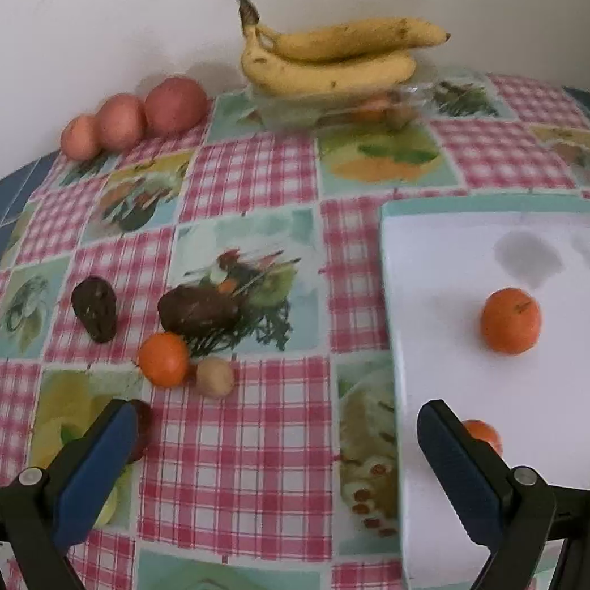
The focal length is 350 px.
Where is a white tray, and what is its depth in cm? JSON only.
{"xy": [564, 385], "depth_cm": 15.4}
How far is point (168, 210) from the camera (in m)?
0.30
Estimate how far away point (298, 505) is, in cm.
16.8
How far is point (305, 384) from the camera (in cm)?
20.1
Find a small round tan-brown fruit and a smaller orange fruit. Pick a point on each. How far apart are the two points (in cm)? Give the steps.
Small round tan-brown fruit: at (214, 380), depth: about 19.5 cm
Smaller orange fruit: at (164, 351), depth: about 19.8 cm
Difference in the image plane: about 3.5 cm
Depth difference = 19.8 - 19.5 = 0.3 cm
Straight-line distance = sqrt(difference in the image plane^2 + depth difference^2) = sqrt(3.5^2 + 0.3^2) = 3.5 cm
